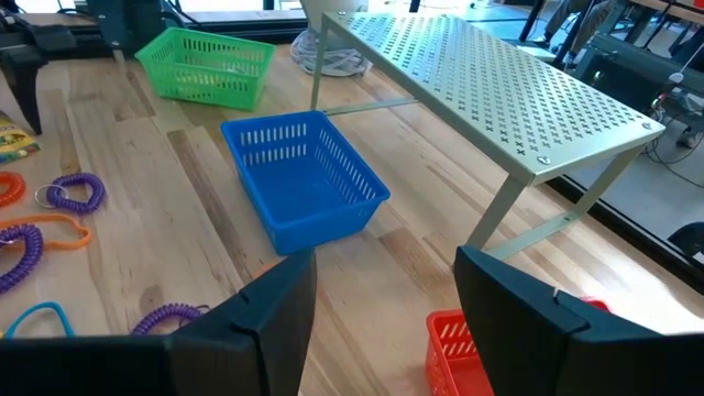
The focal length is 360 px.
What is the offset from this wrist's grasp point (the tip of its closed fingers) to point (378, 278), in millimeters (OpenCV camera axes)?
(7, 55, 213)

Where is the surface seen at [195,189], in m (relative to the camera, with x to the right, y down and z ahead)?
(-0.168, -0.008, 0.363)

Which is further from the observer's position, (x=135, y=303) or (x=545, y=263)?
(x=545, y=263)

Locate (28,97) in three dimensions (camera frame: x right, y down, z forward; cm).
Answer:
(-33.6, -10.1, 35.7)

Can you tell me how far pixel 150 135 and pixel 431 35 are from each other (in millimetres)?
354

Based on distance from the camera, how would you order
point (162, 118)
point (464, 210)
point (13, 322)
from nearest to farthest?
point (13, 322), point (464, 210), point (162, 118)

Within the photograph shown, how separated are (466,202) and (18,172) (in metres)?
0.464

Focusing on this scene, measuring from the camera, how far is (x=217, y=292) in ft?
0.935

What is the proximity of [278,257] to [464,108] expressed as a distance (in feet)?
0.679

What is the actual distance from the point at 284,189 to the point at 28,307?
0.726ft

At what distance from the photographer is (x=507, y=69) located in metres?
0.390

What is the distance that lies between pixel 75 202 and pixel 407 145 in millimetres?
374

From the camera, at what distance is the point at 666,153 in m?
2.440

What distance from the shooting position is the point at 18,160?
34.8 centimetres

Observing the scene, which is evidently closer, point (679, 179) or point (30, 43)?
point (30, 43)

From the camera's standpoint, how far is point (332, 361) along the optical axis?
26.1 centimetres

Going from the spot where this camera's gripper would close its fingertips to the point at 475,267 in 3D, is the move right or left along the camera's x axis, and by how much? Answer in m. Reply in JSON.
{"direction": "right", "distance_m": 0.019}

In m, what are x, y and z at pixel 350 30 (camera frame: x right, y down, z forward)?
(-0.010, -0.183, 0.388)

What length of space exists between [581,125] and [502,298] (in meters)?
0.299

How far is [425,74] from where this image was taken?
0.337m

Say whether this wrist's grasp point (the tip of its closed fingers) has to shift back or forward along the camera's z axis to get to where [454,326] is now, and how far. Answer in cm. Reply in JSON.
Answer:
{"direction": "forward", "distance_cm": 14.1}

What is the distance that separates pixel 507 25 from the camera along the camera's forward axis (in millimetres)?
3605

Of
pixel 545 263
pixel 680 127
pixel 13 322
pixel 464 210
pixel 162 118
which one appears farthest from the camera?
pixel 680 127

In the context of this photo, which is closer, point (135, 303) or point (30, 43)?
point (135, 303)

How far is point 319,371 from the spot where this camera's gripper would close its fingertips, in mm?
184

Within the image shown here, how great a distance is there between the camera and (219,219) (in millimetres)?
340

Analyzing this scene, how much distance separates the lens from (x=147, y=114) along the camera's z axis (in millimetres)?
440
